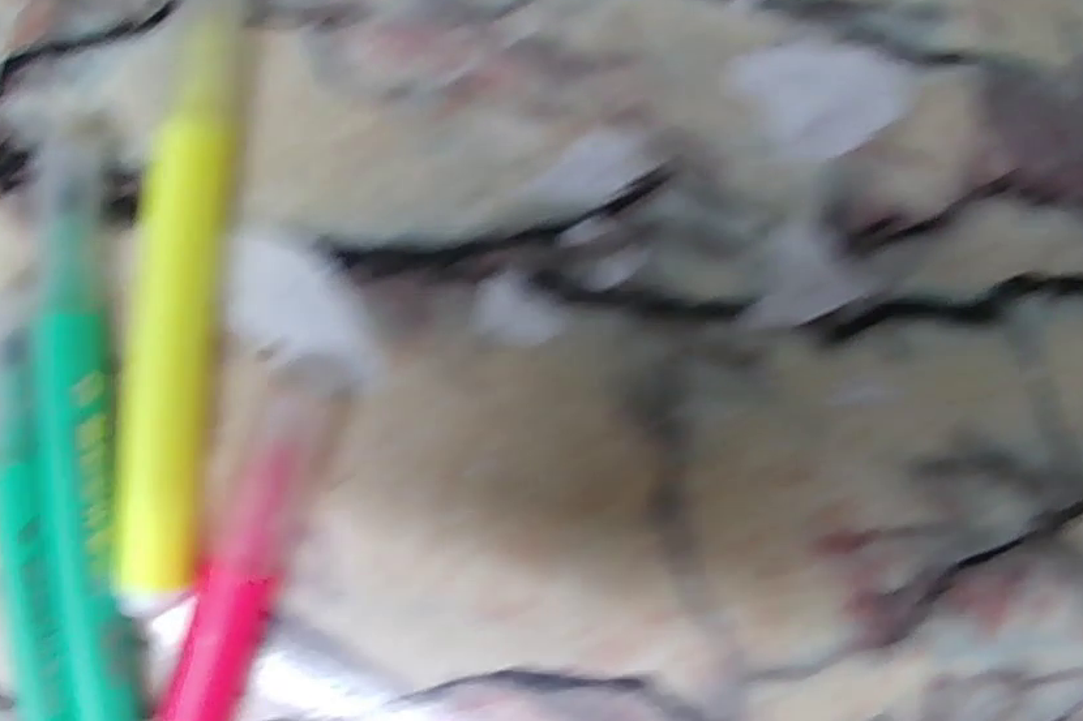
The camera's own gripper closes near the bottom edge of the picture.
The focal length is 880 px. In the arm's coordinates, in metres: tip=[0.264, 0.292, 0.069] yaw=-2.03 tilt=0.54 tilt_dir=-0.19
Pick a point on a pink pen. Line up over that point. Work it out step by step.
Pink pen: at (230, 626)
Spot straight below the gripper: (486, 545)
Offset right in the picture: about -0.048 m
Offset up in the picture: about -0.017 m
Picture right, in the arm's axes = (cos(yaw), sin(yaw)) = (cos(-2.03), sin(-2.03)) = (-0.443, -0.896)
Picture up, in the arm's axes = (-sin(yaw), cos(yaw)) = (0.896, -0.443)
Move = offset right * picture right + offset up * picture up = -0.048 * (-0.443, -0.896) + (-0.017) * (0.896, -0.443) = (0.006, 0.051) m
Target = tip + move = (0.264, 0.292) + (0.006, 0.051) = (0.270, 0.343) m
Length of the move = sqrt(0.006^2 + 0.051^2) = 0.051 m
Lined up to begin with (within 0.02 m)? 0.051 >= 0.02, so no
